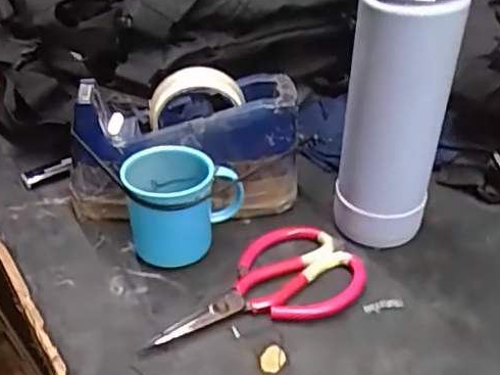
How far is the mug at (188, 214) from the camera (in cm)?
54.1
